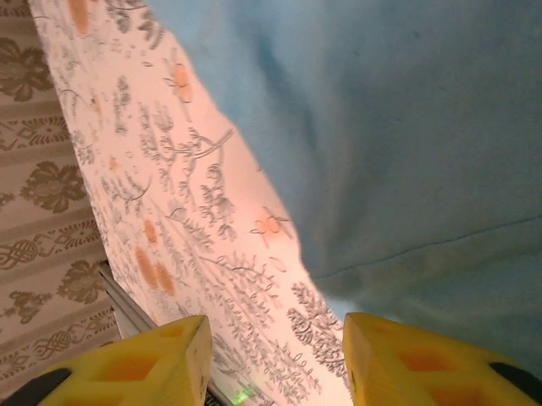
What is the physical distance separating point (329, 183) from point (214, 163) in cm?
6.8

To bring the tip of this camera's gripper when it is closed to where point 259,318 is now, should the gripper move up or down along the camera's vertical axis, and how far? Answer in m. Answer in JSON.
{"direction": "down", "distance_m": 0.021}

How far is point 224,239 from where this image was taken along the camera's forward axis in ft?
0.535

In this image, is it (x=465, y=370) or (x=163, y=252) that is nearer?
(x=465, y=370)

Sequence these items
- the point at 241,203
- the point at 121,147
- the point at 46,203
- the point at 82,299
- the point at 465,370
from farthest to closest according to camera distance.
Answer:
the point at 82,299 > the point at 46,203 > the point at 121,147 > the point at 241,203 > the point at 465,370

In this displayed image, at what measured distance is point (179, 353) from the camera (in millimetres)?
70

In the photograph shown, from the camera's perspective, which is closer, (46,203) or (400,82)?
(400,82)

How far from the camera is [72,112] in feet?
1.025

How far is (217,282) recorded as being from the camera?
186 millimetres

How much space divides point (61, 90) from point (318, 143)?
1.079ft

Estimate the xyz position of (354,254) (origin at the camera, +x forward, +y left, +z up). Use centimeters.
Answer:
(9.6, -2.3, -1.5)

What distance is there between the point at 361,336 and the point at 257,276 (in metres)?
0.076

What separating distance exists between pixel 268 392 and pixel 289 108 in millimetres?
155

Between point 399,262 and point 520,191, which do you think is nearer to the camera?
point 520,191

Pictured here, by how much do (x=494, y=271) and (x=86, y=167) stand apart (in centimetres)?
36.2

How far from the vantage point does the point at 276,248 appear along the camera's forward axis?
5.23 inches

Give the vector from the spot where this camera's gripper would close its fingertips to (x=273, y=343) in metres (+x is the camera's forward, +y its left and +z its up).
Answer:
(0.066, 0.001, -0.032)

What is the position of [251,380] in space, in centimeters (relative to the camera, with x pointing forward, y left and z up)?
(19.2, 1.3, -10.4)

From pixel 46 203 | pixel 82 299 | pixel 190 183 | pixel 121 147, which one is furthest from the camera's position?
pixel 82 299

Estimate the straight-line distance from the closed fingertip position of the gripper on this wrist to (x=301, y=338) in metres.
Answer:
0.052

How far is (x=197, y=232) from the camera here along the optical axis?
183mm

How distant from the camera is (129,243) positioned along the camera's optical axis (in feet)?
0.990

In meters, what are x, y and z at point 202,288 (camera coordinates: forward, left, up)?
(0.203, 0.044, -0.053)

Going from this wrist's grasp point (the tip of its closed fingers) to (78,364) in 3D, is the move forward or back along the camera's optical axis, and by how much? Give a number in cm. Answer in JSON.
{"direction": "back", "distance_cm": 2.8}

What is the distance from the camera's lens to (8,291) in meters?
0.407

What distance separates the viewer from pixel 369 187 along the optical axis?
0.087 metres

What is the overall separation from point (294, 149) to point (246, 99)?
0.92 inches
